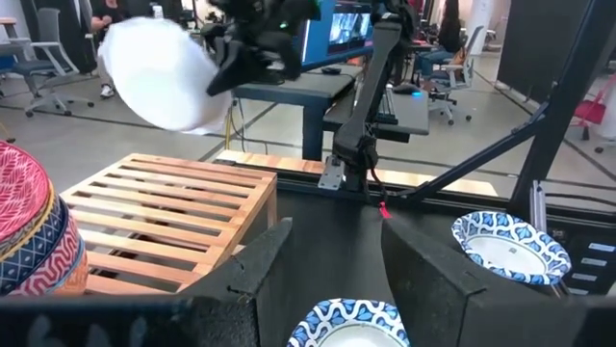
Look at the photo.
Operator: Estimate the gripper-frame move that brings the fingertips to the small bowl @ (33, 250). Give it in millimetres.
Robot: left by 174 mm, down by 48 mm, forward by 59 mm
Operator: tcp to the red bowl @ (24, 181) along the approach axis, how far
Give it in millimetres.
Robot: approx. 88 mm
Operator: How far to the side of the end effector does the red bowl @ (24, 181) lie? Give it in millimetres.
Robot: left by 195 mm
